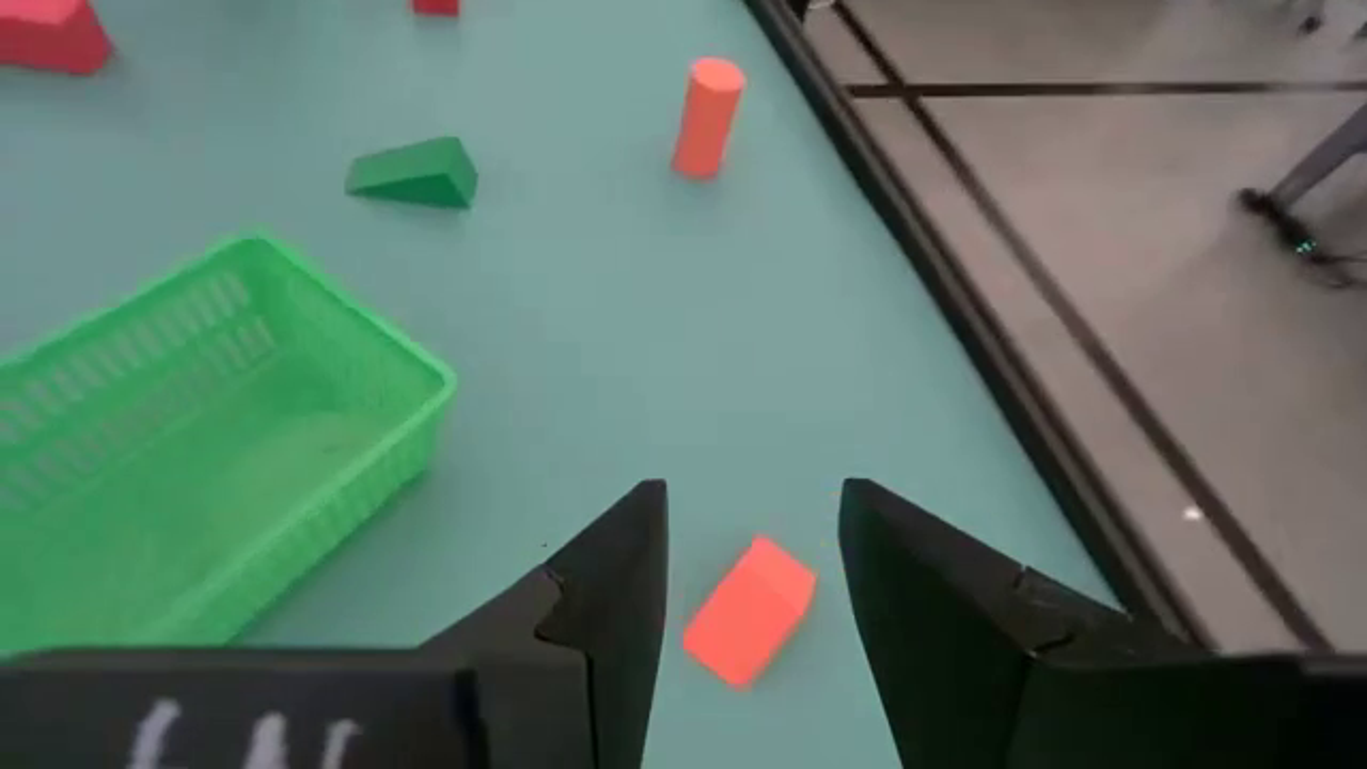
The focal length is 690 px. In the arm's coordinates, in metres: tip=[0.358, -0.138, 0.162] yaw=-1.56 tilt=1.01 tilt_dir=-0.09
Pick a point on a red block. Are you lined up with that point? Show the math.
Red block: at (750, 609)
Spot straight below the gripper: (641, 720)
Error right in the picture ≈ 0.037 m
Error up in the picture ≈ 0.036 m
Picture right, in the arm's axes = (cos(yaw), sin(yaw)) = (cos(-1.56), sin(-1.56)) = (0.011, -1.000)
Picture up, in the arm's axes = (-sin(yaw), cos(yaw)) = (1.000, 0.011)
Move = error right × picture right + error up × picture up = 0.037 × (0.011, -1.000) + 0.036 × (1.000, 0.011) = (0.036, -0.037) m
New position = tip + move = (0.358, -0.138) + (0.036, -0.037) = (0.394, -0.175) m
Length of the move = √(0.036² + (-0.037)²) = 0.052 m
Lined up (within 0.02 m)? 0.052 ≥ 0.02, so no
